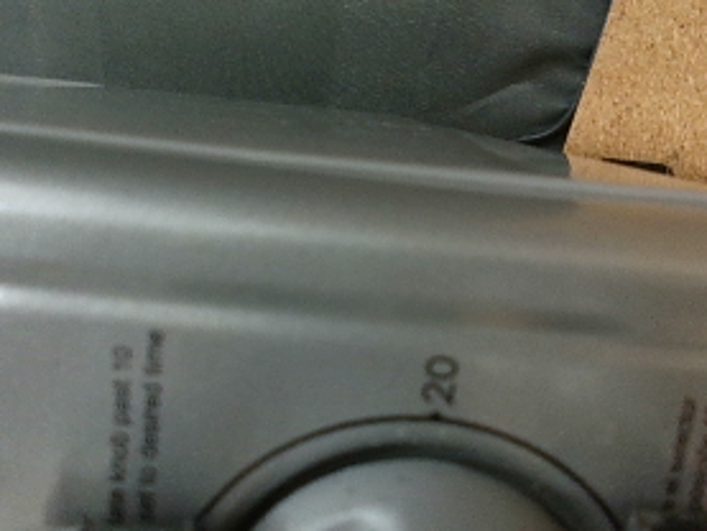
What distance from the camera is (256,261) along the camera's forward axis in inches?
2.43

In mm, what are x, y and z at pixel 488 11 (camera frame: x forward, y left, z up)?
(315, -54, 102)

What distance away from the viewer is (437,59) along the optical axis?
322 mm

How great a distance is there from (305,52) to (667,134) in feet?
0.47

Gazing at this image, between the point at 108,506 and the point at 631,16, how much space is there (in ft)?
0.88

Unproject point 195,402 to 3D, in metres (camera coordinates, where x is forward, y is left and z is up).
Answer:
(0.064, 0.013, -0.011)

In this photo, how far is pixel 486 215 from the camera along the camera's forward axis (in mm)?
64

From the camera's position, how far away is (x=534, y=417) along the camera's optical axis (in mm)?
65

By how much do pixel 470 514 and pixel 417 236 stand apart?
0.89 inches

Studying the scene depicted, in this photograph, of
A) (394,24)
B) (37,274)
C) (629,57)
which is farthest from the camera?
(394,24)

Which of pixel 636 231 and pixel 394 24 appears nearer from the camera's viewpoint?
pixel 636 231

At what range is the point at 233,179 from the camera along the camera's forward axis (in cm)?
6.5

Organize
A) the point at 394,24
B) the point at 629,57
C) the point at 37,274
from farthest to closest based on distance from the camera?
the point at 394,24, the point at 629,57, the point at 37,274

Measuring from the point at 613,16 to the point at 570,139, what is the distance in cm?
5.1

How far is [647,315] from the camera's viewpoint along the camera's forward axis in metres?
0.06

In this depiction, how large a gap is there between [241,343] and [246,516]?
0.02 m

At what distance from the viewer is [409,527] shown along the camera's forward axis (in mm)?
61

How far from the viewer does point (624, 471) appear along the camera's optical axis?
2.62 inches

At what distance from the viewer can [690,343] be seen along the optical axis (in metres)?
0.07

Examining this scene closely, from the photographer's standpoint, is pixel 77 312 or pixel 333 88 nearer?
pixel 77 312

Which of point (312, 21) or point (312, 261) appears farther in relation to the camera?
point (312, 21)

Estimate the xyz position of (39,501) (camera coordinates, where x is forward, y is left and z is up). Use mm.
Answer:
(66, 26, -20)
